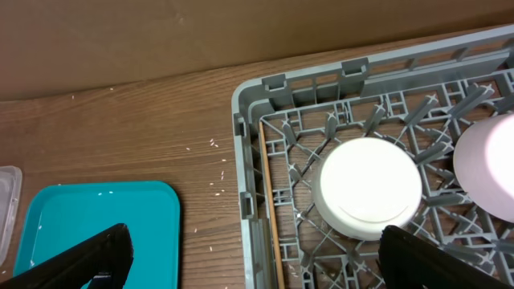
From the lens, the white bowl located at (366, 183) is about 26.5 cm away.
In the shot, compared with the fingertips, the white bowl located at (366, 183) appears higher.
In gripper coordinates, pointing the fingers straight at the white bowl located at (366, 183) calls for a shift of 11.3 cm to the right and 7.6 cm down.
